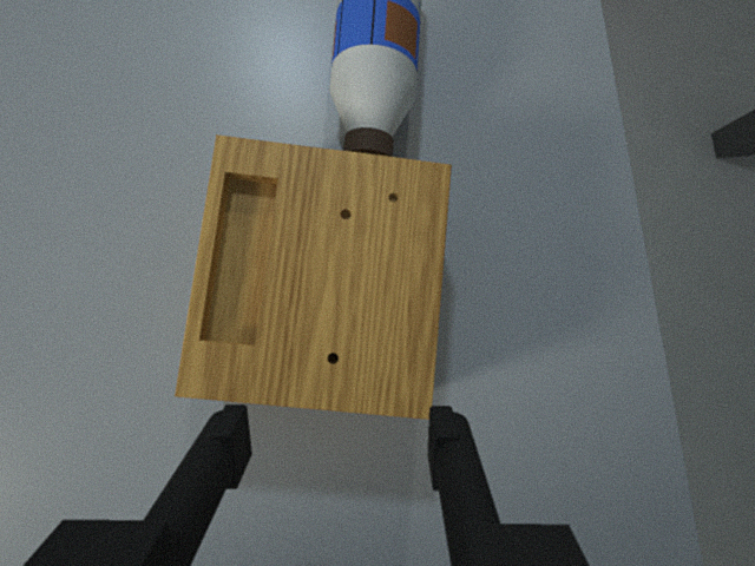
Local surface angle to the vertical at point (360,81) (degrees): 58°
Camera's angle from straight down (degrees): 8°
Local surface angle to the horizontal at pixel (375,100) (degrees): 27°
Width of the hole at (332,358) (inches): 0.2 in
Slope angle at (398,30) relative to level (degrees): 25°
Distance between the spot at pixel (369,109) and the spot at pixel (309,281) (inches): 4.3 in
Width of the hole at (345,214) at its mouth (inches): 0.2 in
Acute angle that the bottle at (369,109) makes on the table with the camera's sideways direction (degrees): 86°
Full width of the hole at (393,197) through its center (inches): 0.2 in
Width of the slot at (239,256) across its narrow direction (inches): 1.0 in
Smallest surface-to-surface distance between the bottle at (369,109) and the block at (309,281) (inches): 0.6 in
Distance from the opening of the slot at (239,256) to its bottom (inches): 0.4 in
